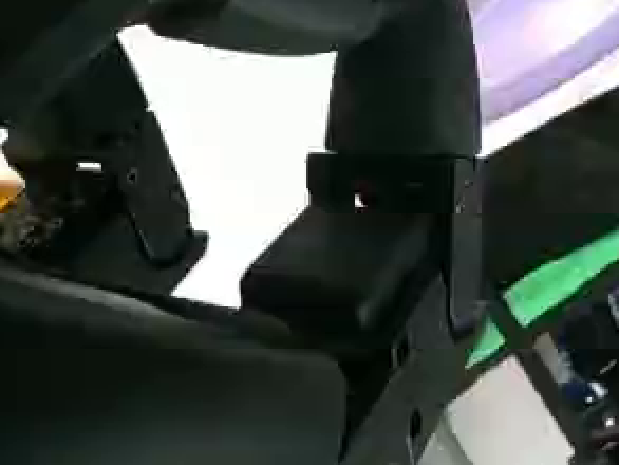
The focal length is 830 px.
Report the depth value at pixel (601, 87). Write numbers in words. sixty-three centimetres
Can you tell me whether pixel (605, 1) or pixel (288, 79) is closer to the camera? pixel (288, 79)
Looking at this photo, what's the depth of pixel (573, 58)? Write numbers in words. forty-one centimetres
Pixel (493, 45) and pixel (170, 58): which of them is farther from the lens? pixel (493, 45)
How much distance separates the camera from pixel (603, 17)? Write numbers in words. forty centimetres
